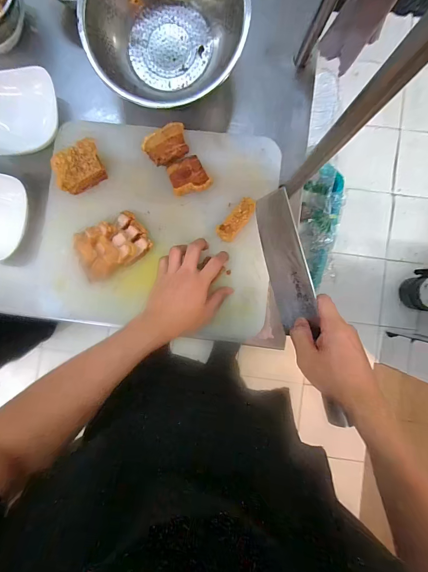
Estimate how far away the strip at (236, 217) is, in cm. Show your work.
Edges: (254, 200), (221, 239)
Physical span ~ 8.6 cm
Span in the image = sqrt((254 - 221)**2 + (239 - 200)**2) = 51 px
Focal length ~ 300 px
Depth = focal length * physical span / span in the image = 300 * 8.6 / 51 = 50.6 cm
